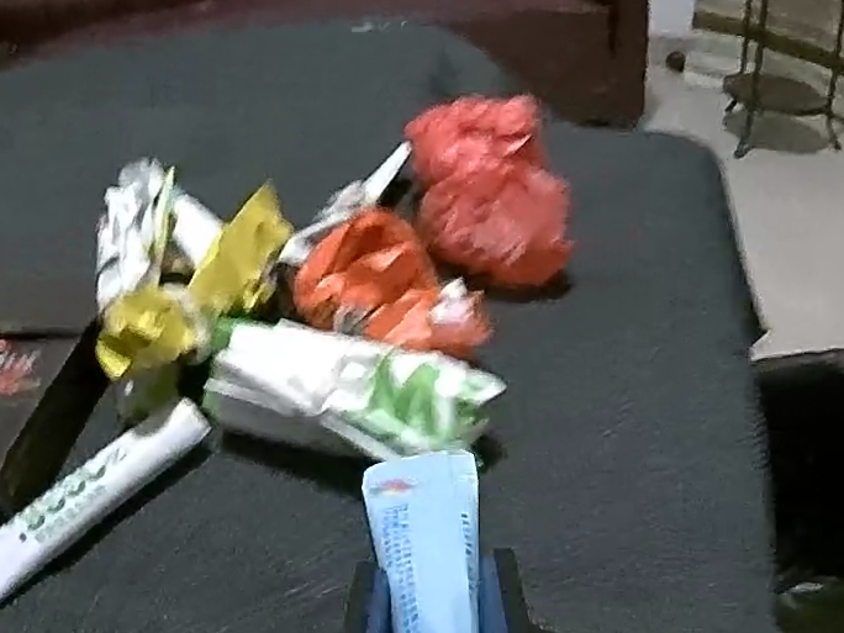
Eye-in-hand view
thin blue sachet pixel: (426, 557)
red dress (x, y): not in frame
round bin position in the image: not found
